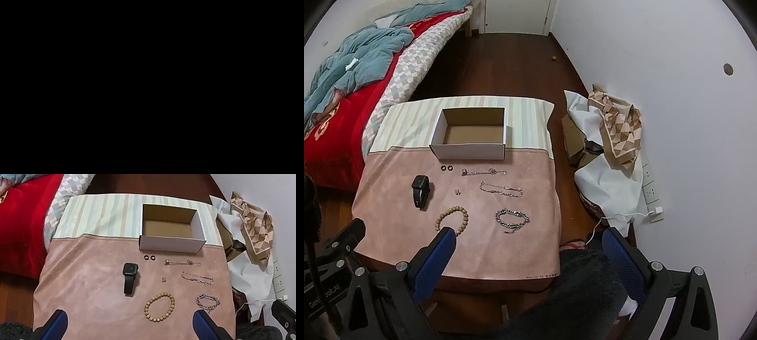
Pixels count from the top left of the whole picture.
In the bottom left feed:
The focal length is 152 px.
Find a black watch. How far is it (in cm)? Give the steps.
Position in the image: (130, 276)
Edge pixels: (124, 293), (131, 263)
Apparent span = sqrt((131 - 124)^2 + (293 - 263)^2) = 31 px
Physical span ≈ 7.7 cm
Depth = focal length * physical span / apparent span = 152 * 7.7 / 31 = 37.8 cm
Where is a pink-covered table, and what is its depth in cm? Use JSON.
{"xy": [91, 309], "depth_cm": 36.4}
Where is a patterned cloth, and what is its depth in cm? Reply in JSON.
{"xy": [252, 227], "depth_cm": 68.8}
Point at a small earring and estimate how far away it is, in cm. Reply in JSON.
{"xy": [163, 280], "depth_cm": 39.5}
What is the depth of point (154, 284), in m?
0.39
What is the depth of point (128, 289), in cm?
35.8
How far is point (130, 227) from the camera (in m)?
0.47
